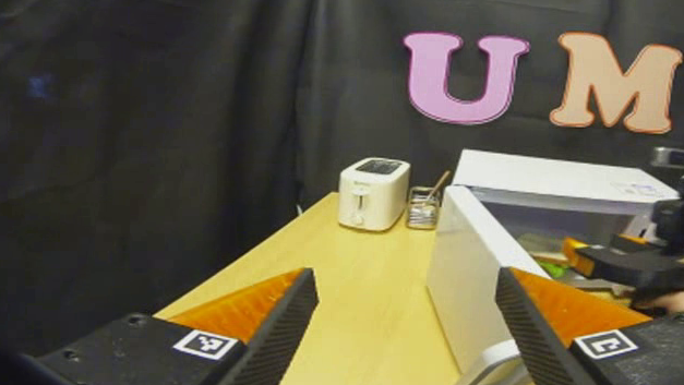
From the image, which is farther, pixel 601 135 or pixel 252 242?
pixel 252 242

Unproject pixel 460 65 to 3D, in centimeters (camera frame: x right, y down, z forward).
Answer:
(28.7, -35.2, 76.5)

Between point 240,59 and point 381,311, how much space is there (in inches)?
27.51

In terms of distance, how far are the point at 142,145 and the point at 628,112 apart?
3.745ft

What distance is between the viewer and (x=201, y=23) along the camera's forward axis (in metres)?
0.648

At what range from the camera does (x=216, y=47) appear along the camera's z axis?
706 millimetres

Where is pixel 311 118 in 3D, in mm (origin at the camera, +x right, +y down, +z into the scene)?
(-90, -232, 956)

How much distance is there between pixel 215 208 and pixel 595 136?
0.990 meters

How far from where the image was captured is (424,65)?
0.798 metres

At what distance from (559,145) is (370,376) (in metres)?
0.729

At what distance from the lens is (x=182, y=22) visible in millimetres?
612

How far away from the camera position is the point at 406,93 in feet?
2.787

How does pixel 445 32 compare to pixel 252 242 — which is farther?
pixel 252 242

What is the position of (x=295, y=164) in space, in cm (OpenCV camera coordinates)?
(-14.5, -9.5, 106.0)

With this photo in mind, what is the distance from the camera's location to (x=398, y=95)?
858 mm

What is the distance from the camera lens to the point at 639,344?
5.8 centimetres

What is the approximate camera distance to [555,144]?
738mm

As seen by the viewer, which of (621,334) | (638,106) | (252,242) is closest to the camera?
(621,334)

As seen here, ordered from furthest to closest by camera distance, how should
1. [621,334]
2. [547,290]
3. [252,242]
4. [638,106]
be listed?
[252,242] > [638,106] > [547,290] > [621,334]

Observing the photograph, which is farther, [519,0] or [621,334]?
[519,0]

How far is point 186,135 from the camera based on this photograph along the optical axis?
2.394 feet

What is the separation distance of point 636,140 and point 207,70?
108.3 cm

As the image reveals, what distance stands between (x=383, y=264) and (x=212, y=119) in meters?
0.534
